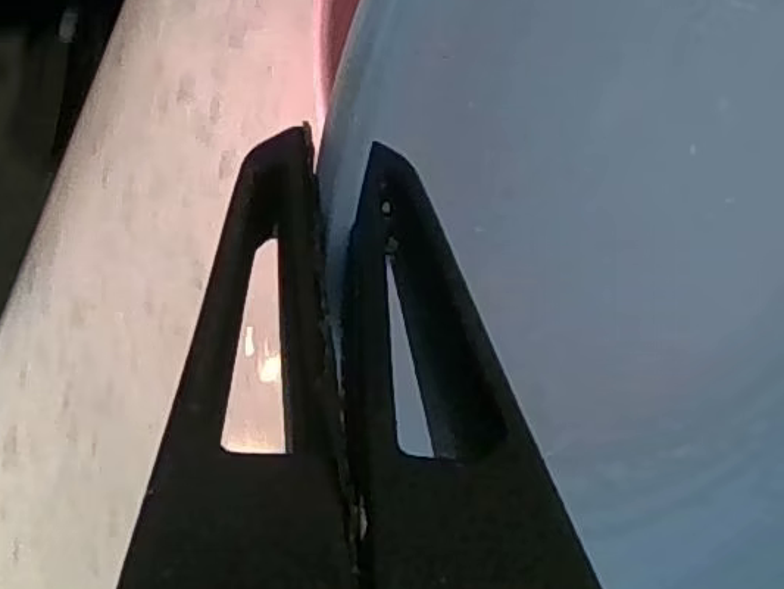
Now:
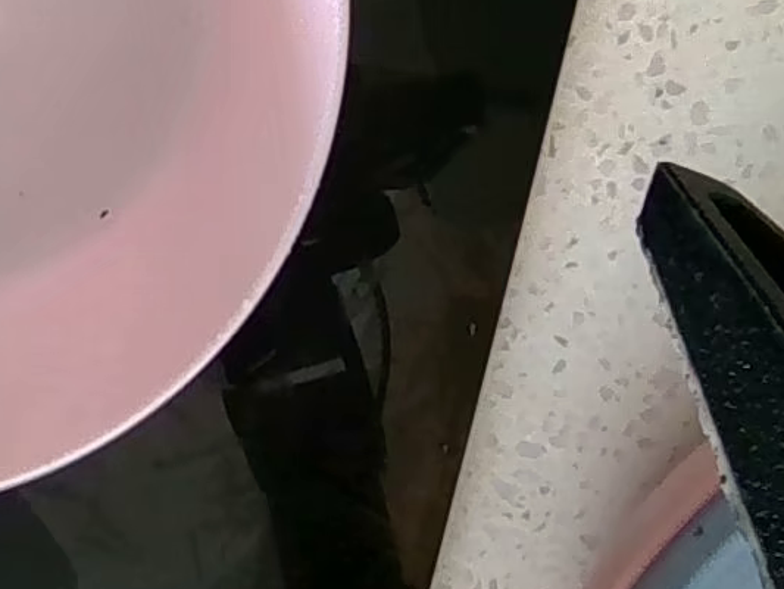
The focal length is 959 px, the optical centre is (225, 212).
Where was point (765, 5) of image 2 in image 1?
out of view
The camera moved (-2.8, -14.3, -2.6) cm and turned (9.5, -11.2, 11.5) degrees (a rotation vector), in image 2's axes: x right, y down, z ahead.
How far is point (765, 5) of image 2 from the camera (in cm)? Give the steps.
In image 1: out of view, so can't triangulate
Depth by eye ≈ 16.9 cm
